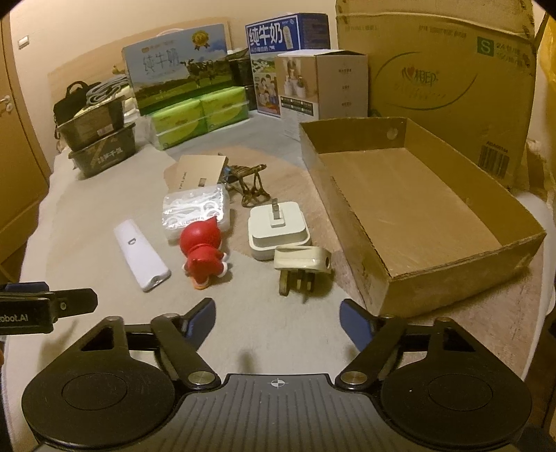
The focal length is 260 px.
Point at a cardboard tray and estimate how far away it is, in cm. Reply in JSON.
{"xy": [429, 231], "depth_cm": 27.5}
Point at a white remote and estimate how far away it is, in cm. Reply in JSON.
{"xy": [149, 270], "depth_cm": 26.3}
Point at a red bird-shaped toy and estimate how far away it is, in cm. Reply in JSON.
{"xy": [199, 239], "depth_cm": 25.3}
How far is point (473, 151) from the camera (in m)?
0.33
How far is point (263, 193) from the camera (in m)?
0.35
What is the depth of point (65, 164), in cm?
71.7
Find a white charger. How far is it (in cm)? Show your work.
Location: (277, 223)
Opposite edges: (249, 238), (303, 217)
Span in pixels = sqrt((303 - 249)^2 + (238 - 217)^2) = 58 px
True span ≈ 6.1 cm
Distance from the camera = focal length * true span / span in pixels = 260 * 6.1 / 58 = 27.3 cm
